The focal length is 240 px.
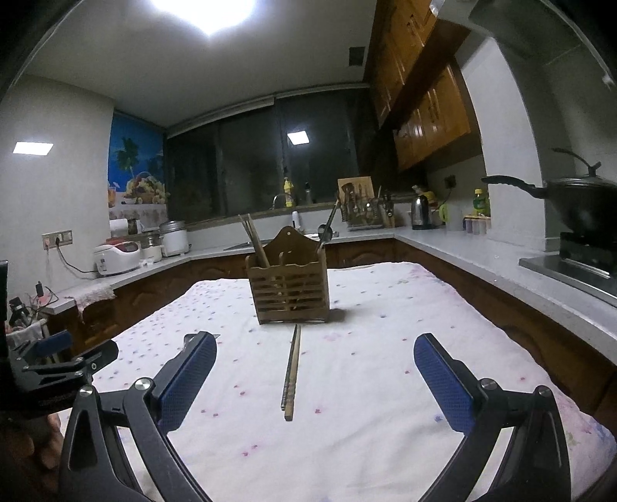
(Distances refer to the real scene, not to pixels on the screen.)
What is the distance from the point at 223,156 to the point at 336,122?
3.875 ft

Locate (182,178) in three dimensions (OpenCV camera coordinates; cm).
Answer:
(-142.9, -93.5, 217.8)

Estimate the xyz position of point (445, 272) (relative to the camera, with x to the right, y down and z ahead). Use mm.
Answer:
(429, 28, 692)

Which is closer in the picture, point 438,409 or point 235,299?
point 438,409

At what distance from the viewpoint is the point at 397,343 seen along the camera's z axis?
328 mm

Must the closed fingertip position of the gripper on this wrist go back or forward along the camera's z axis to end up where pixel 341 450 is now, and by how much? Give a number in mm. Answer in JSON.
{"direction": "forward", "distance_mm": 33}

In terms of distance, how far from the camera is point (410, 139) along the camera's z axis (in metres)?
1.464

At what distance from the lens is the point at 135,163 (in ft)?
5.388

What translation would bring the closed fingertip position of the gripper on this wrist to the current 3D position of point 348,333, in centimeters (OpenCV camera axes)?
(5.6, 8.0, 25.7)

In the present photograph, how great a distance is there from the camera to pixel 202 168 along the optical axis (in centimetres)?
215.5

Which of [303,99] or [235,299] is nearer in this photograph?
[235,299]

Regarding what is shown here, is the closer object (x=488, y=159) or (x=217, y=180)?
(x=488, y=159)

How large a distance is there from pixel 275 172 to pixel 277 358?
2.061 m

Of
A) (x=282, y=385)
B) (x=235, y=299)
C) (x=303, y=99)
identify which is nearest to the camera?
(x=282, y=385)

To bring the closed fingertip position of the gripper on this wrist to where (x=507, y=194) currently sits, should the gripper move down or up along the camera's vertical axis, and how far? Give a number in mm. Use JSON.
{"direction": "up", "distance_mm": 298}

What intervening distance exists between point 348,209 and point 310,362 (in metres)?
1.578

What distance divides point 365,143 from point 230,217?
1.434 meters

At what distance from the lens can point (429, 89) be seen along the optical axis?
3.048 ft

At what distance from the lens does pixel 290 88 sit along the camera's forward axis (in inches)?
73.05

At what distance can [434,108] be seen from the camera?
95.7 centimetres

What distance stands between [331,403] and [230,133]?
2.539 metres

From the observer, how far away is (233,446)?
0.170 metres

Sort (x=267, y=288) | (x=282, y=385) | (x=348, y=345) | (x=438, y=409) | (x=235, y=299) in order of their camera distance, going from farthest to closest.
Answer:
1. (x=235, y=299)
2. (x=267, y=288)
3. (x=348, y=345)
4. (x=282, y=385)
5. (x=438, y=409)

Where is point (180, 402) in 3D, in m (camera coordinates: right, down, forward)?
(-0.049, 0.051, 0.067)

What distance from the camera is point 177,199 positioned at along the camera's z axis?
2218mm

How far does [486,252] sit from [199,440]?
79.5 cm

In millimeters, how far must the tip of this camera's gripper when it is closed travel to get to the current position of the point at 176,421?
87
